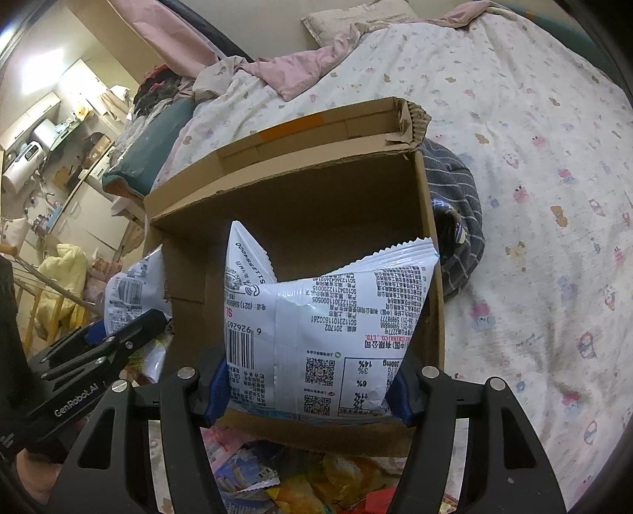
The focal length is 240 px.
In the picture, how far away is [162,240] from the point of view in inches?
10.00

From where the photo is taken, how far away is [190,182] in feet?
0.99

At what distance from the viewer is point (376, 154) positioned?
0.14 m

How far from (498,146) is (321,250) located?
280 millimetres

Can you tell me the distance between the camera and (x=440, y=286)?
10.9cm

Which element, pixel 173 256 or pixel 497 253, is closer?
pixel 497 253

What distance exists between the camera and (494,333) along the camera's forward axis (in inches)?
6.26

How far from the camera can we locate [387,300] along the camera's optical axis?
79mm

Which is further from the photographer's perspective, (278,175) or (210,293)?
(210,293)

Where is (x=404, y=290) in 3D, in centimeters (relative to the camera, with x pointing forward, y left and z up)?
(8.0, -3.4, -1.0)

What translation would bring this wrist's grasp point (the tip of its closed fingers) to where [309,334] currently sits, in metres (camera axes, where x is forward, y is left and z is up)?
(-0.054, 0.000, 0.014)

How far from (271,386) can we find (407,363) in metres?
0.05

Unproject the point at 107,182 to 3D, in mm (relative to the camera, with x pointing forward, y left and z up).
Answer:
(374, 433, 174)

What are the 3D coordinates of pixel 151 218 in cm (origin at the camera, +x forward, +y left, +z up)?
(23.9, 18.0, 5.2)

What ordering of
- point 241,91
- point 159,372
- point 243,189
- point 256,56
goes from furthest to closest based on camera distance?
point 256,56 → point 241,91 → point 243,189 → point 159,372

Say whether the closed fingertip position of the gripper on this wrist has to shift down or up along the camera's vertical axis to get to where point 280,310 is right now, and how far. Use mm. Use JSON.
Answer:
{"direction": "up", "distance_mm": 21}

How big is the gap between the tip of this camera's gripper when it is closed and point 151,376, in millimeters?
116

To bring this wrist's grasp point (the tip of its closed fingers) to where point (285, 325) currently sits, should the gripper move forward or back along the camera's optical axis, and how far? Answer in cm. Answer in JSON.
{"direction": "back", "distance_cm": 5.3}

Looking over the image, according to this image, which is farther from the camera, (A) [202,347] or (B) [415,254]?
(A) [202,347]

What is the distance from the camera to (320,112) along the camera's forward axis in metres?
0.28

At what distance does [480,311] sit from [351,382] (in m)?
0.17

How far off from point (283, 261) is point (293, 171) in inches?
4.84

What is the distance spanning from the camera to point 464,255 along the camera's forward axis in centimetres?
16.4

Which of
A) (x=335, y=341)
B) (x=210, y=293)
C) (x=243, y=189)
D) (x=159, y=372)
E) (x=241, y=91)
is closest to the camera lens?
(x=335, y=341)

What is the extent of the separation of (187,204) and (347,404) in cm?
21.3

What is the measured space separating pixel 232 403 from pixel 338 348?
51 millimetres

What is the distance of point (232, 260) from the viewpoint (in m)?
0.09
